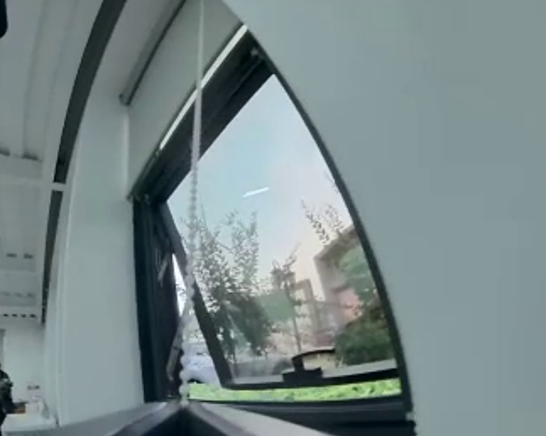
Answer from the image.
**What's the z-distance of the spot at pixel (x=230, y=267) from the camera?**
74.6cm.

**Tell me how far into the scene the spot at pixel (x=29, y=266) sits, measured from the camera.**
231.6cm.

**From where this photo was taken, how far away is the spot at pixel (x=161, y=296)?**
73.8cm.

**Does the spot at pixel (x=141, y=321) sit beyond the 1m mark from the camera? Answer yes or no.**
No.

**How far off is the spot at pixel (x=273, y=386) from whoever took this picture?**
63.2cm.

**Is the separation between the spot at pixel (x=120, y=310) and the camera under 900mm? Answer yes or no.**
Yes.

